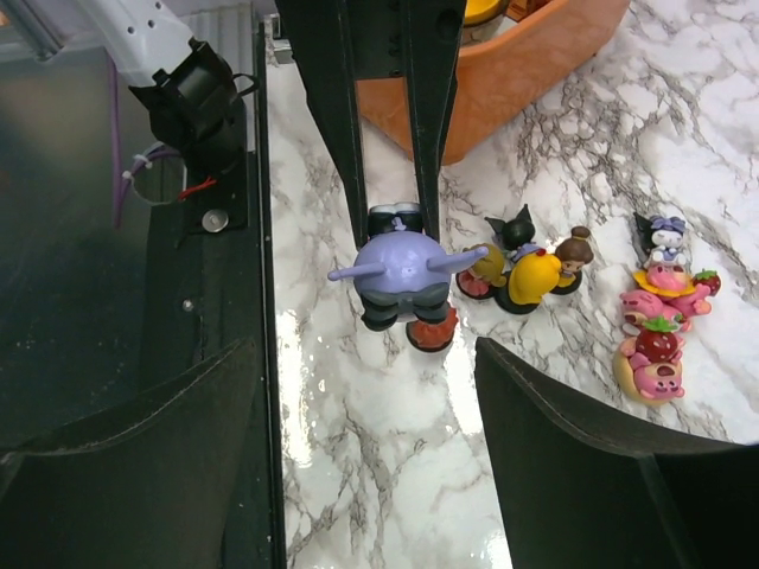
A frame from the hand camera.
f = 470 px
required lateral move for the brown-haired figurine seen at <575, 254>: Right.
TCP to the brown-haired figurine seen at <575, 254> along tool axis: 21.1 cm.
